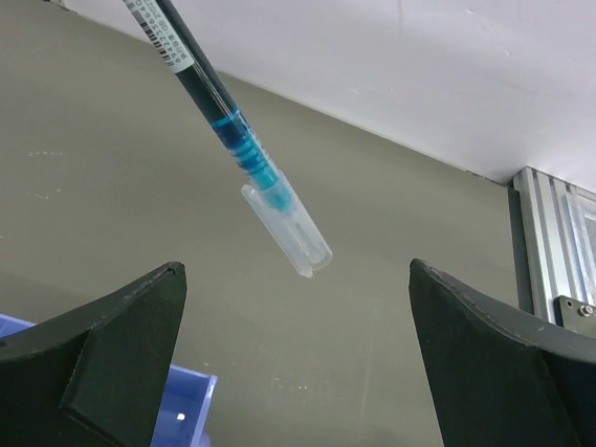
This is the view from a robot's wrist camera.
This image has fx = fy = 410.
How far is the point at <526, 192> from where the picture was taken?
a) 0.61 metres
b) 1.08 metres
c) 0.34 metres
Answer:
a
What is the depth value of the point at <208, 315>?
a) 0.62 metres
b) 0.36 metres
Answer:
b
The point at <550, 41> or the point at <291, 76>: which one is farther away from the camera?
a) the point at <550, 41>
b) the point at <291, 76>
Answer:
b
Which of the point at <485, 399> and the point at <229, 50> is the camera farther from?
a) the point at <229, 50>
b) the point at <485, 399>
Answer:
a
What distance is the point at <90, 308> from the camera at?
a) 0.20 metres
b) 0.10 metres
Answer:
b
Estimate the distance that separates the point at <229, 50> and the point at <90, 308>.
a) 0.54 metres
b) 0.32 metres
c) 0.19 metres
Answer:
a
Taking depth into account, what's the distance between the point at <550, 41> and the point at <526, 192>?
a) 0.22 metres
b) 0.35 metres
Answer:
a
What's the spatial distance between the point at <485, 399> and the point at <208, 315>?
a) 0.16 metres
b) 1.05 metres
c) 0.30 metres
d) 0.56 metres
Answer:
c
